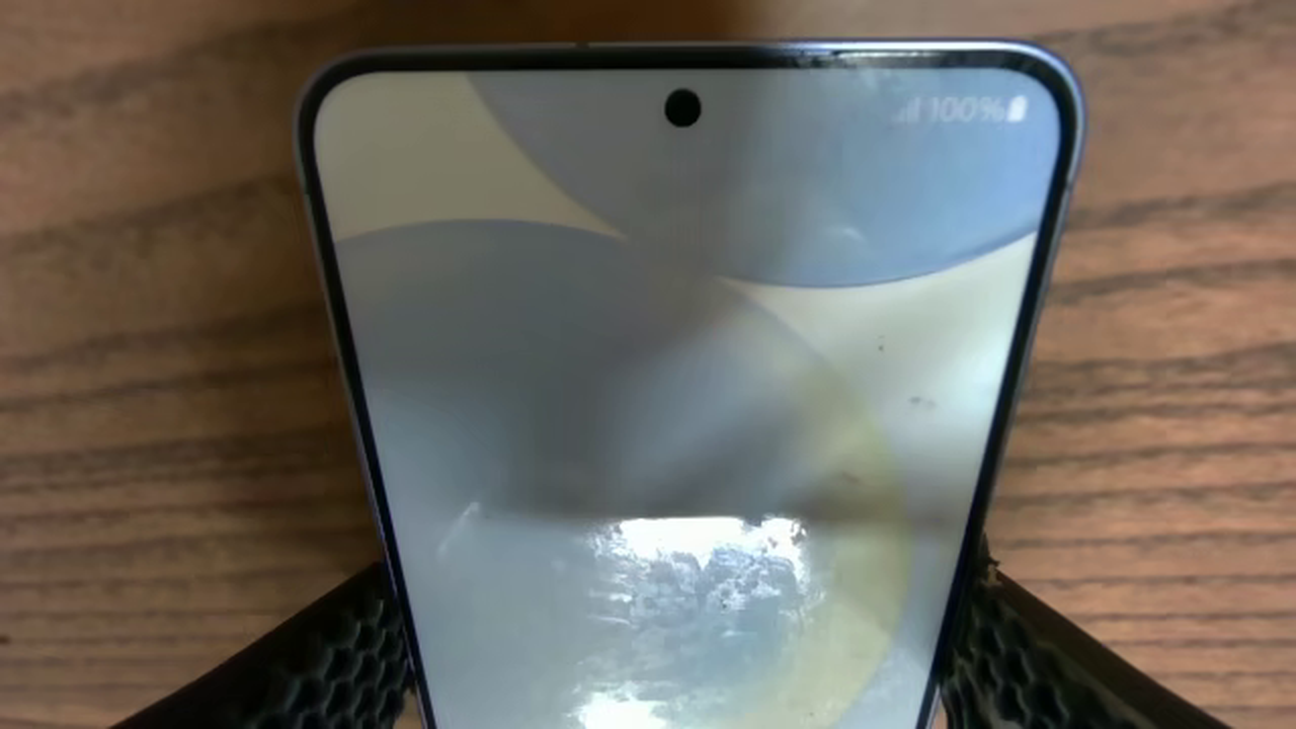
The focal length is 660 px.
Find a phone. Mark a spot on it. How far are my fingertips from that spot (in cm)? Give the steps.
Where the fingertips would meet: at (642, 598), depth ~ 9.5 cm
Phone: at (685, 252), depth ~ 6.4 cm
Forward = object depth - fingertip depth = 6.4 - 9.5 = -3.1 cm
Right of the fingertips ~ 0.4 cm
Down from the fingertips ~ -4.5 cm
Straight-line distance = sqrt(forward**2 + right**2 + down**2) = sqrt((-3.1)**2 + 0.4**2 + (-4.5)**2) = 5.5 cm
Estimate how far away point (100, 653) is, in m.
0.104
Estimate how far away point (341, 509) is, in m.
0.092
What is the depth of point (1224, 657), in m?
0.103
